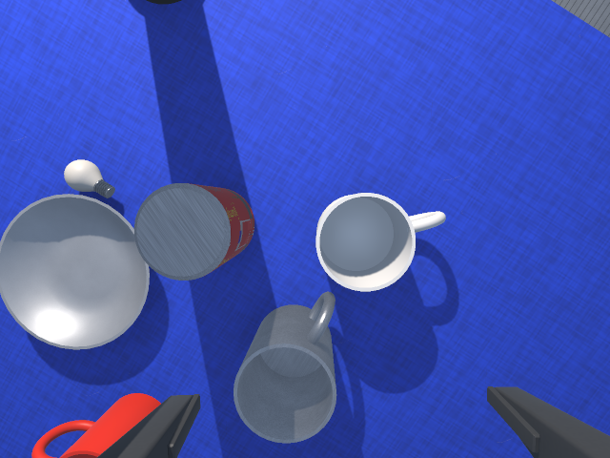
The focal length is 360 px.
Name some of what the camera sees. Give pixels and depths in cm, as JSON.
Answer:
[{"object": "can", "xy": [192, 229], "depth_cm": 26.5}, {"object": "bulb", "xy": [87, 178], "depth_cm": 34.9}, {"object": "mug", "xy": [289, 377], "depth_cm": 38.0}, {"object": "bowl", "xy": [72, 272], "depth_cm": 38.1}]

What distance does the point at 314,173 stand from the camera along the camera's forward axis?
0.37 m

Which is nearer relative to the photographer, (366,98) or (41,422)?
(366,98)

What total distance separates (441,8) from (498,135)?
0.14 metres

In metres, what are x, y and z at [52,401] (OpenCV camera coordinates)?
(-0.281, 0.192, 0.398)

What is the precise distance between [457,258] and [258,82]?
0.27 m

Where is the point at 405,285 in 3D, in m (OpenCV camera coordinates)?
(0.105, 0.059, 0.373)

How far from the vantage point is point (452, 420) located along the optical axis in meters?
0.38

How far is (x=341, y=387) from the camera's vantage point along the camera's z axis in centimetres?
38.4

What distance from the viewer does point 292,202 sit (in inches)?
14.60

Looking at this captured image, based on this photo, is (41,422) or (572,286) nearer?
(572,286)

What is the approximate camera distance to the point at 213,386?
1.278ft

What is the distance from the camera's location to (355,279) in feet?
1.08

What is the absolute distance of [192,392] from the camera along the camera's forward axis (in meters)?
0.39

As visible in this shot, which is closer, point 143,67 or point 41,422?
point 143,67

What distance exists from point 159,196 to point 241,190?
116mm

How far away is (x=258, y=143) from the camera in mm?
367

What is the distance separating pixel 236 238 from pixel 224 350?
0.16m
